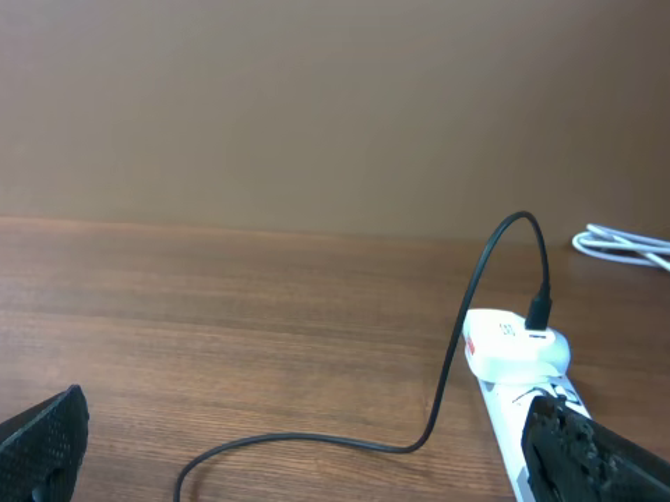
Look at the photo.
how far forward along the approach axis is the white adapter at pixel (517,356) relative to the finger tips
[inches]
7.7in
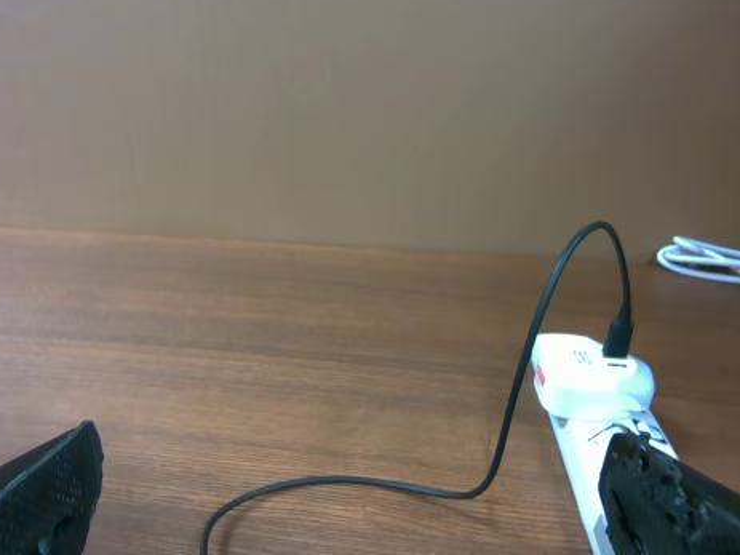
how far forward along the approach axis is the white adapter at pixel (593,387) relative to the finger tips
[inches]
7.7in
